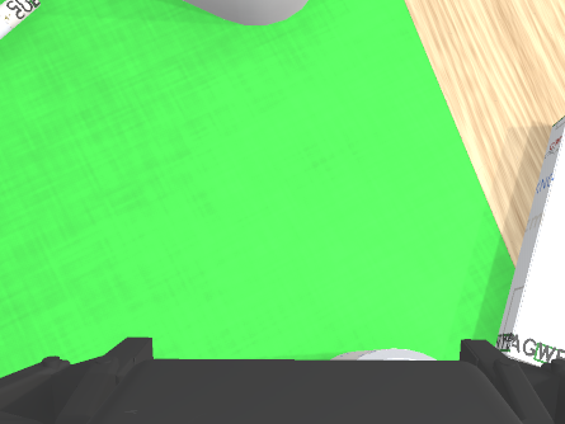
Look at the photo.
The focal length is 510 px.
1. wrist view, how much up or down to line the jaws with the battery at pixel (4, 18)? (in mm)
up by 156
2. Tell me how far into the scene the battery at pixel (4, 18) sits, measured from the camera. (in mm) Leave out the unit.
343
3. hmm, the battery at pixel (4, 18)... left of my hand or right?
left
